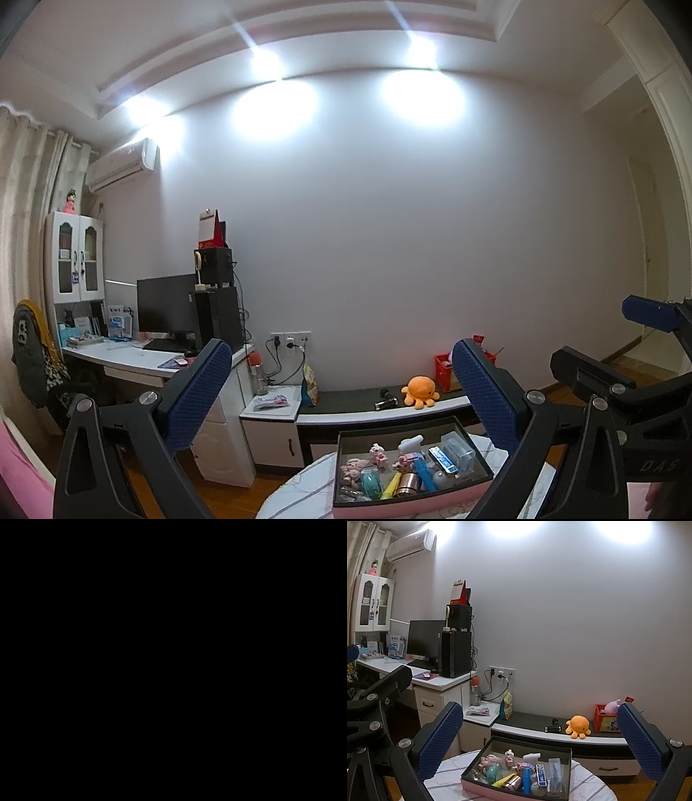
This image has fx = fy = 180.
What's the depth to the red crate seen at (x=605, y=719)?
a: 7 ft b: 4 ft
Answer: b
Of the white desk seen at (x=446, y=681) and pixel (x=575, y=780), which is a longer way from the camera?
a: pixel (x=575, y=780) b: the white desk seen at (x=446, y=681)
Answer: b
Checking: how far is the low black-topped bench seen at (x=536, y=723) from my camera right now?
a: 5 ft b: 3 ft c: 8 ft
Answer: a
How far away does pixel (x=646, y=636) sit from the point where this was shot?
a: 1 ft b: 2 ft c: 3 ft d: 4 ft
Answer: d
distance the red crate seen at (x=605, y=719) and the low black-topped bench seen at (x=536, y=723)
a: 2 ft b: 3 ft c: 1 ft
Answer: a
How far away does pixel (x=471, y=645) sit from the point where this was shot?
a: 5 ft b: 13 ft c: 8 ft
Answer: a
